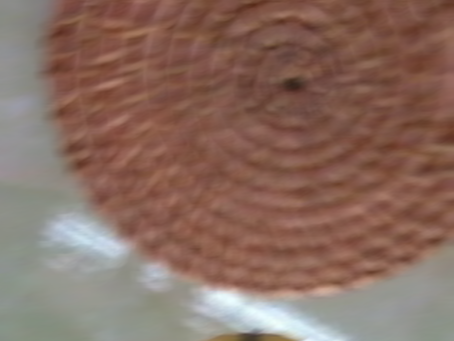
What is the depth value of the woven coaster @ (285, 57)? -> Around 12 cm.
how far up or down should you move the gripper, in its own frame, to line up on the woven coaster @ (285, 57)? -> Go 3 cm up.
